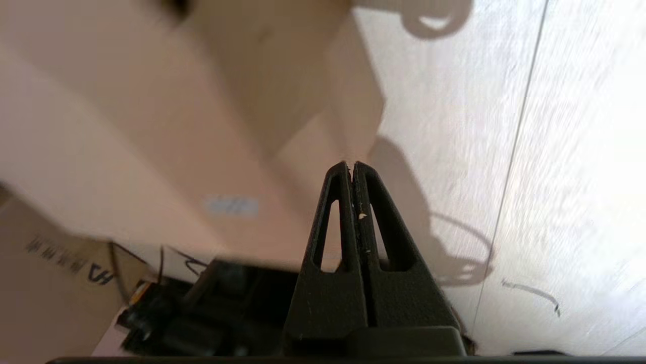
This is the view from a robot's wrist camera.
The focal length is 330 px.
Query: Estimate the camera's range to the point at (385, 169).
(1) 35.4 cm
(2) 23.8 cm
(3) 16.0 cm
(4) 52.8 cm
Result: (1) 35.4 cm
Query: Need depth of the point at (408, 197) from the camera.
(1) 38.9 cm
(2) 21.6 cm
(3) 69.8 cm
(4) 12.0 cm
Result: (1) 38.9 cm
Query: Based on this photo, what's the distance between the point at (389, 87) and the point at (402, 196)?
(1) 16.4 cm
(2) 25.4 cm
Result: (1) 16.4 cm
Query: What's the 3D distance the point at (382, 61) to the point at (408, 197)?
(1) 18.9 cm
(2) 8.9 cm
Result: (1) 18.9 cm
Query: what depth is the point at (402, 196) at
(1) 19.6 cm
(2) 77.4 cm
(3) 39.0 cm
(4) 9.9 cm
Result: (3) 39.0 cm
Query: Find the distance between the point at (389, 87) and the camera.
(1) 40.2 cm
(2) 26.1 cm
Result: (2) 26.1 cm
